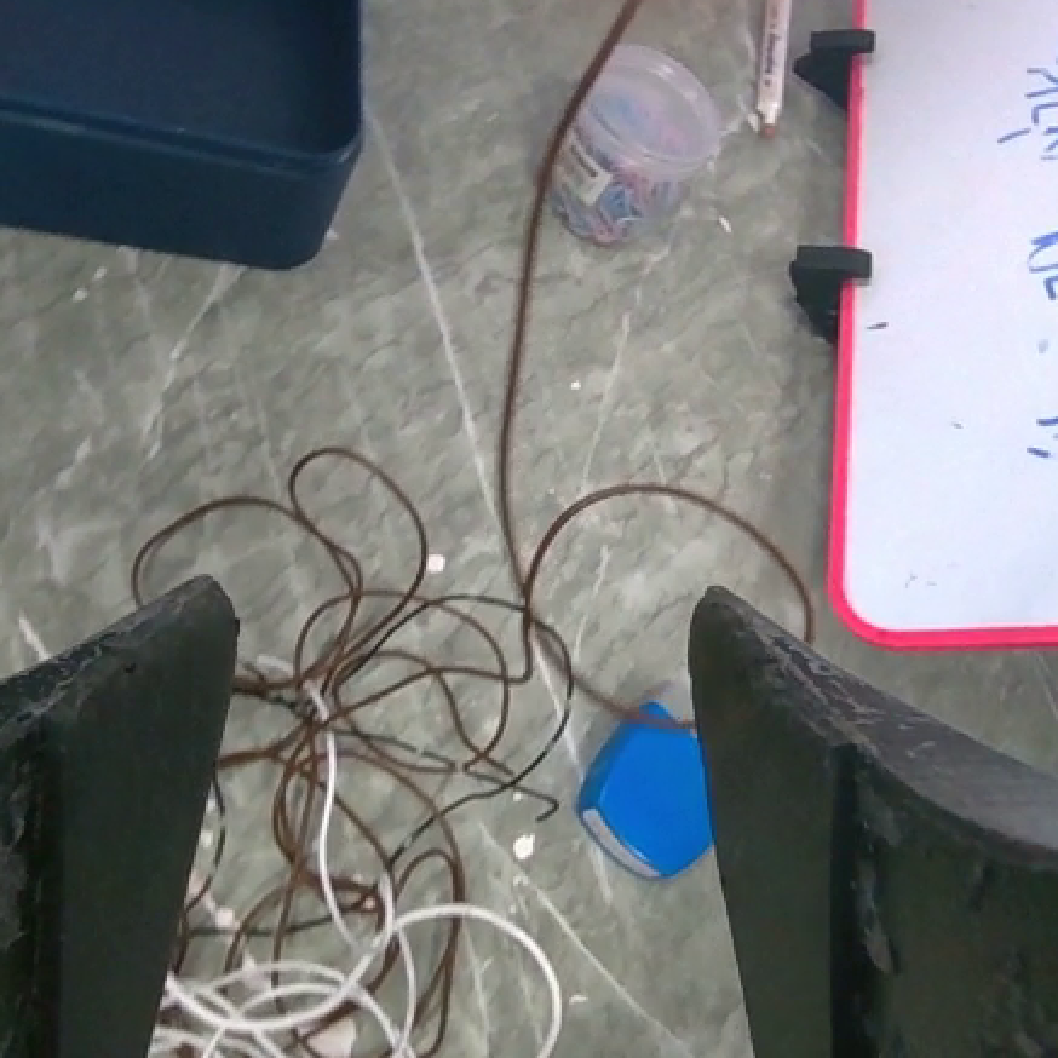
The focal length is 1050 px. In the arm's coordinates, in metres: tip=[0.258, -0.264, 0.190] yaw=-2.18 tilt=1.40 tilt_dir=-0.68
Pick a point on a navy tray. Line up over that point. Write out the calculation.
Navy tray: at (52, 64)
Going straight down, the gripper lands at: (242, 820)
Gap right in the image ≈ -0.101 m
Gap up in the image ≈ 0.249 m
Image right, in the arm's axes = (cos(yaw), sin(yaw)) = (cos(-2.18), sin(-2.18)) = (-0.572, -0.820)
Image up, in the arm's axes = (-sin(yaw), cos(yaw)) = (0.820, -0.572)
Move = gap right × image right + gap up × image up = -0.101 × (-0.572, -0.820) + 0.249 × (0.820, -0.572) = (0.262, -0.060) m
New position = tip + move = (0.258, -0.264) + (0.262, -0.060) = (0.520, -0.324) m
Distance to move = √(0.262² + (-0.060)²) = 0.269 m
Lined up before the move (within 0.02 m)? 0.269 ≥ 0.02, so no
